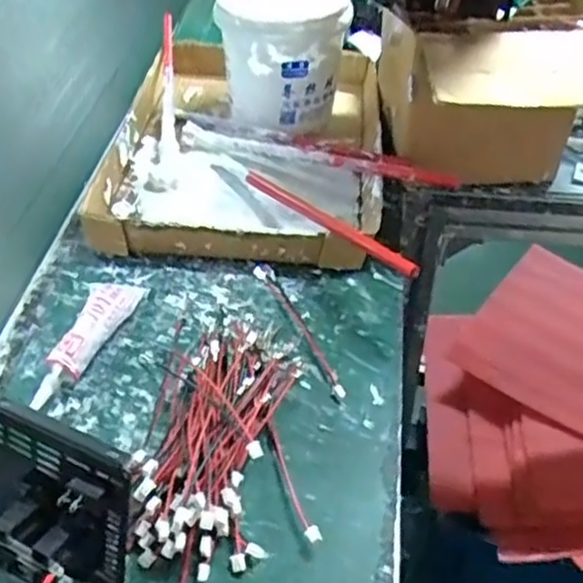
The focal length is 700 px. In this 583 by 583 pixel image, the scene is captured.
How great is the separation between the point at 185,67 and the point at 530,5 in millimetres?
389

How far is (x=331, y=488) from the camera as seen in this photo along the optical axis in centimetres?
41.6

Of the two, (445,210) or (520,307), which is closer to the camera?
(445,210)

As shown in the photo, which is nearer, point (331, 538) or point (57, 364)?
point (331, 538)

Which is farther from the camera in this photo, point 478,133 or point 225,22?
point 225,22

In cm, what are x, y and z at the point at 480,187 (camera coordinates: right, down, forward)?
(16.6, -9.2, 61.9)

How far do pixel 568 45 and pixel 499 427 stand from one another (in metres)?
0.61

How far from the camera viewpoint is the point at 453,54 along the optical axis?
0.51 m

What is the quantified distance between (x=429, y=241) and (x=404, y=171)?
4.82 inches

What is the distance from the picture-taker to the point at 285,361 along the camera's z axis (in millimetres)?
451

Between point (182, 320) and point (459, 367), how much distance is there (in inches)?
25.34

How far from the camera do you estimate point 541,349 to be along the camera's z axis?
1040 mm

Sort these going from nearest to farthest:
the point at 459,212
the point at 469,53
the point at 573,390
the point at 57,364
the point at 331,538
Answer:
the point at 331,538 → the point at 57,364 → the point at 469,53 → the point at 459,212 → the point at 573,390

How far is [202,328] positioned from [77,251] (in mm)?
139

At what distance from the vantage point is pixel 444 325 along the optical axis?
110.7 centimetres

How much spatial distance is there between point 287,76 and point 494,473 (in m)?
0.65

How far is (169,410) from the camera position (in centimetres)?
45.2

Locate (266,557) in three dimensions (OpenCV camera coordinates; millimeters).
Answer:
(-14, 145, 385)

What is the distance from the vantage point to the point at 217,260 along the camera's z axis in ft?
1.83

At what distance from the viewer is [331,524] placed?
400mm

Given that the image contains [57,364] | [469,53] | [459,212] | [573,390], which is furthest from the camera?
[573,390]

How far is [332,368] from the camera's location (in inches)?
18.81

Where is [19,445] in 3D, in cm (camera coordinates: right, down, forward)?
(-14.1, 8.0, 36.1)
